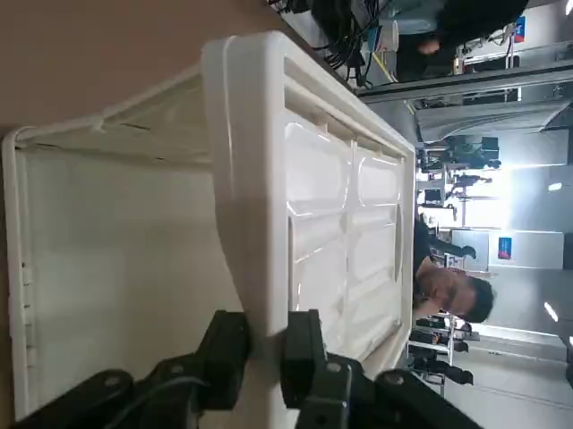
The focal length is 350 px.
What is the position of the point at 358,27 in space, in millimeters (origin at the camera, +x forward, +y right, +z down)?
(797, 161, -444)

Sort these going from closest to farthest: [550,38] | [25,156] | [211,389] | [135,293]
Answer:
1. [211,389]
2. [25,156]
3. [135,293]
4. [550,38]

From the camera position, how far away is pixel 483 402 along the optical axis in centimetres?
569.6

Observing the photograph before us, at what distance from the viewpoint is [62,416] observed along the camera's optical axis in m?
0.08

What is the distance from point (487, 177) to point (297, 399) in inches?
273.98

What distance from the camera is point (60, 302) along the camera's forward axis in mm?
288

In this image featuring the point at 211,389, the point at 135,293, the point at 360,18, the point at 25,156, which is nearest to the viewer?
the point at 211,389

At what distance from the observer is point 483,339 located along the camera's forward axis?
6.30 meters

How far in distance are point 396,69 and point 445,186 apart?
250.1cm

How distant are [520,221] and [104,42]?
22.681 ft

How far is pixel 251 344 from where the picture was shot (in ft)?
0.41

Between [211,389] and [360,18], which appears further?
[360,18]

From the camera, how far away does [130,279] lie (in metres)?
0.34

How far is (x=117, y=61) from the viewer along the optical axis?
337mm

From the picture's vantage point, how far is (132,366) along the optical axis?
0.35m

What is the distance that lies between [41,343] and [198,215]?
19.2cm

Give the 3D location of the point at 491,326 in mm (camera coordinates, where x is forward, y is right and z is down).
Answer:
(6211, 3649, 1966)

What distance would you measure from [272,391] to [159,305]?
0.948 ft

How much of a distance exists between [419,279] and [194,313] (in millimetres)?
1192

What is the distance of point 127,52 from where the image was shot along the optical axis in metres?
0.35

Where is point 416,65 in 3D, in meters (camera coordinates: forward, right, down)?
(4.732, 1.753, -2.104)

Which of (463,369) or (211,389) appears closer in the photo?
(211,389)

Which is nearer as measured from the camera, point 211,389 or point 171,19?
point 211,389
